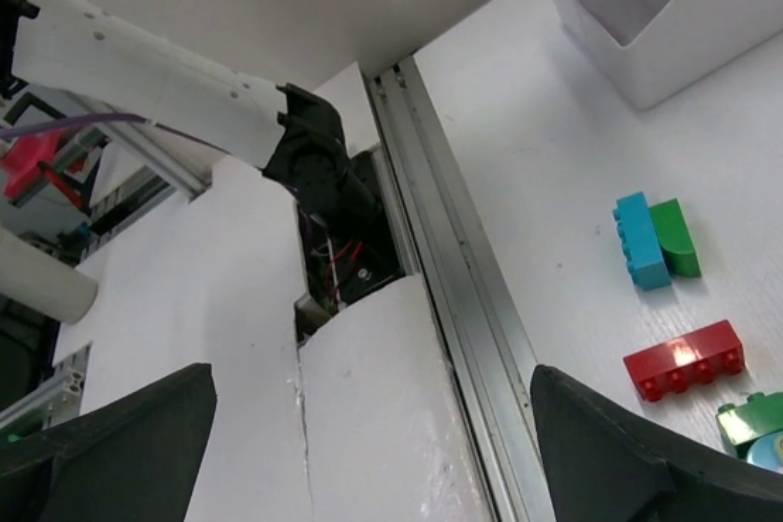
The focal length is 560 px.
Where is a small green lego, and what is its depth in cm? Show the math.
Pixel: (667, 217)
Endpoints: (663, 202), (687, 276)
Size in the image = √((687 - 663)² + (276 - 202)²) = 78 px
Physical size ≈ 5.4 cm
Depth = focal length × physical size / size in the image = 560 × 5.4 / 78 = 38.8 cm
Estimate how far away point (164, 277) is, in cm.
77.1
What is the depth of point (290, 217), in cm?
67.3
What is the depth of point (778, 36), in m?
0.434
